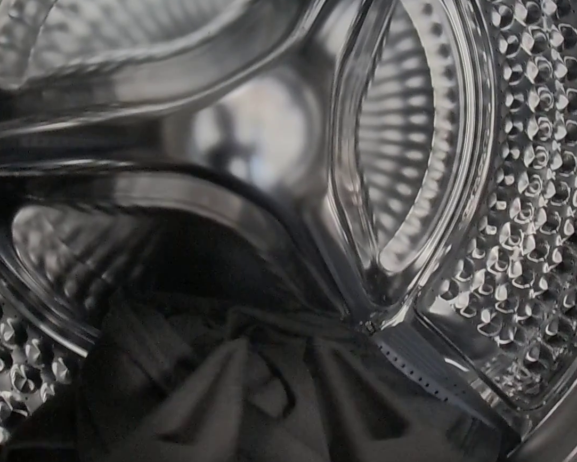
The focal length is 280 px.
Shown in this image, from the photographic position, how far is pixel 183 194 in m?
0.168

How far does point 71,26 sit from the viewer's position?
12.2 cm

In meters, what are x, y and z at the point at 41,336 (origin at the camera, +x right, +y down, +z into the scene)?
(-0.210, 0.099, 0.182)

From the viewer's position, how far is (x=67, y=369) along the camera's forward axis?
186 millimetres

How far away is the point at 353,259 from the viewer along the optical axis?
24.4 centimetres

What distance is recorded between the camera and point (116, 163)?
0.151m

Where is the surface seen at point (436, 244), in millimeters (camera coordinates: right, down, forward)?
(172, 19, 303)

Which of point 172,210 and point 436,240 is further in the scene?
point 436,240

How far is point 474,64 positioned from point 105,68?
334 mm

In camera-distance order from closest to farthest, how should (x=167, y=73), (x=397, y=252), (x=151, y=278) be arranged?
(x=167, y=73) → (x=151, y=278) → (x=397, y=252)

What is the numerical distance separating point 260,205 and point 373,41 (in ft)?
0.486

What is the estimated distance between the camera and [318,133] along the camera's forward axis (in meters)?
0.174

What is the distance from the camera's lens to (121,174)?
15.5 centimetres

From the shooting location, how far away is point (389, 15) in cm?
17.8

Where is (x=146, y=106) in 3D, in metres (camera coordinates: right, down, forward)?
(-0.082, -0.071, 0.138)

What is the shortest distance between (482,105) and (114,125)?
34.0 cm

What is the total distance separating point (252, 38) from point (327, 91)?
2.32 inches

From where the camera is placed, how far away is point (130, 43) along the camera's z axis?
13.4cm

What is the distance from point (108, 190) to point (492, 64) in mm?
362

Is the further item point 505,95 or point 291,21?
point 505,95

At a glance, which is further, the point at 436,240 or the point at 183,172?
the point at 436,240

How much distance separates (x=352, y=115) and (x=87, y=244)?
22.8cm

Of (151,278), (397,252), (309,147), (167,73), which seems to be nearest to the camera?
(167,73)
